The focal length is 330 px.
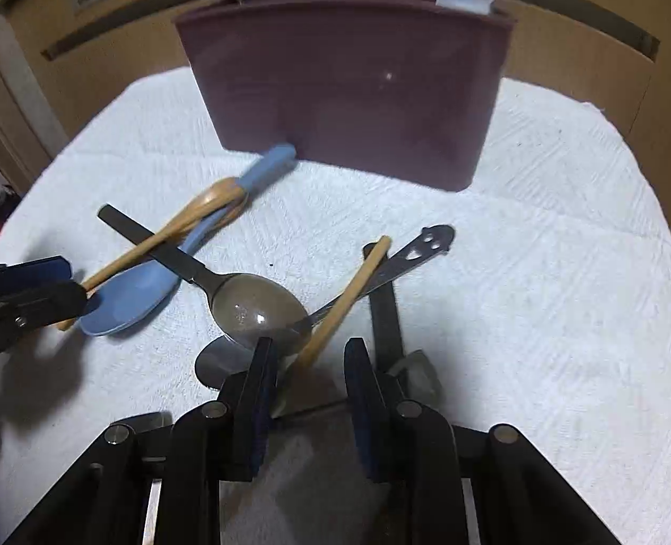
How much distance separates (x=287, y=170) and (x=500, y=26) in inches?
5.82

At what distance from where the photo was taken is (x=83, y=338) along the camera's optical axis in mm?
139

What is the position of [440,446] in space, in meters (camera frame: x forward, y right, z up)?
(0.067, 0.025, -0.041)

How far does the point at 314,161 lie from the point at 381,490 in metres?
0.180

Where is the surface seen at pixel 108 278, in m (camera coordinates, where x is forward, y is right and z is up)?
(0.150, -0.126, -0.004)

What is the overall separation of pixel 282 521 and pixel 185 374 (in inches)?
2.99

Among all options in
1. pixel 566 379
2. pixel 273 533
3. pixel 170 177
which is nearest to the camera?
pixel 273 533

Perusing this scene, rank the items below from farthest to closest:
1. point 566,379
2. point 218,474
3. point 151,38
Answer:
point 151,38
point 566,379
point 218,474

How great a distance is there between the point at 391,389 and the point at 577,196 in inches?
7.35

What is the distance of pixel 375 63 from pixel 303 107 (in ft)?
0.170

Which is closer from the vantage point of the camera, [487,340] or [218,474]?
[218,474]

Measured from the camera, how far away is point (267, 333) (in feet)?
0.422

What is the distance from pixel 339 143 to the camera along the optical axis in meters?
0.178

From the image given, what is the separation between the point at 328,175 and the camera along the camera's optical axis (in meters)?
0.190

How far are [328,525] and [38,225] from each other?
30.5 cm

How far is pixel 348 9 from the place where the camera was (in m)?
0.108

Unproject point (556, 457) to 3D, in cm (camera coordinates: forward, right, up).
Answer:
(9.8, 9.5, -7.8)

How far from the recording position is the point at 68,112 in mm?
406

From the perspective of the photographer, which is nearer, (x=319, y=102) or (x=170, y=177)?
(x=319, y=102)

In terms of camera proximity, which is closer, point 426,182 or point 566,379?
point 566,379

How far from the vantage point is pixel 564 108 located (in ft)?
0.769

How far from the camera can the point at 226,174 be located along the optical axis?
19.9 centimetres

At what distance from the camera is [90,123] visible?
0.938ft
